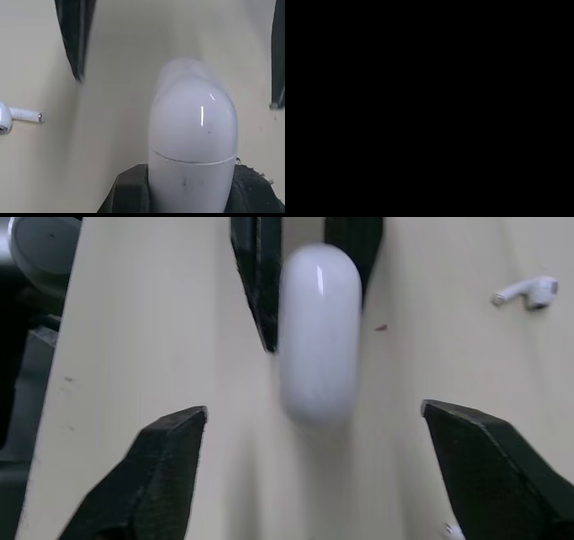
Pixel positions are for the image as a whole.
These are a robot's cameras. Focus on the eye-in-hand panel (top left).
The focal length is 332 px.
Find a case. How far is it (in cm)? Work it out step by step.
Pixel: (192, 157)
Opposite edges: (148, 153), (236, 156)
Apparent span = √((236 - 148)² + (156 - 153)²) = 88 px
True span ≈ 1.9 cm
Distance from the camera = focal length · true span / apparent span = 332 · 1.9 / 88 = 7.2 cm
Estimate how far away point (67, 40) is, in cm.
10.4
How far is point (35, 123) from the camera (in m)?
0.179
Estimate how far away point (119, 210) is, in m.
0.068
